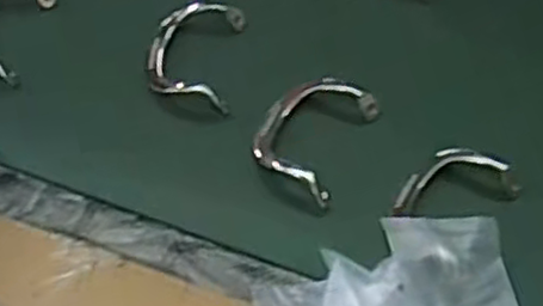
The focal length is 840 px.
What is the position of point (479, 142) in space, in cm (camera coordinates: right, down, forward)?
(16.1, -0.8, 67.7)

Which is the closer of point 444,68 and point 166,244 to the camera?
point 166,244

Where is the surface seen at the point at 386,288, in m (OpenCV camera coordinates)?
(0.069, 0.082, 0.522)

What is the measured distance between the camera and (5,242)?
1.800 feet

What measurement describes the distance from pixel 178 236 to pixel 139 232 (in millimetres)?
27

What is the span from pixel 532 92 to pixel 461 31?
72 millimetres

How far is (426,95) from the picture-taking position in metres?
0.692

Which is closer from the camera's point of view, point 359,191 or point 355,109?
point 355,109

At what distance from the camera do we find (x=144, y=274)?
54.7cm

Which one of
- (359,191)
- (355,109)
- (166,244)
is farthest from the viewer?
(359,191)

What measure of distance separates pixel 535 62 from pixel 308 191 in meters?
0.221

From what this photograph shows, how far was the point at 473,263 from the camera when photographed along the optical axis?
0.549 metres

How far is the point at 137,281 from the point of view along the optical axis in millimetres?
544

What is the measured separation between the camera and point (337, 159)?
69.1 cm

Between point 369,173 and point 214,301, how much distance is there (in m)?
0.206

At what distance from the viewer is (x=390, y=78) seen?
2.290 feet

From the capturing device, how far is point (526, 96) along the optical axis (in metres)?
0.663

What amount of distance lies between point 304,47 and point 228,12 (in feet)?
0.248

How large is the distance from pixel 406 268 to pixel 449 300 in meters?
0.034

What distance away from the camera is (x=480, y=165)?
601 millimetres

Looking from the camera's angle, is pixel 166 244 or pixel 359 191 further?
pixel 359 191

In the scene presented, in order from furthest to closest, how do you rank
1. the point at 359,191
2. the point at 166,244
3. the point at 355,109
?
the point at 359,191 > the point at 355,109 > the point at 166,244

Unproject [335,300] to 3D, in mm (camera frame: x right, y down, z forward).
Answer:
(38, 88, 512)
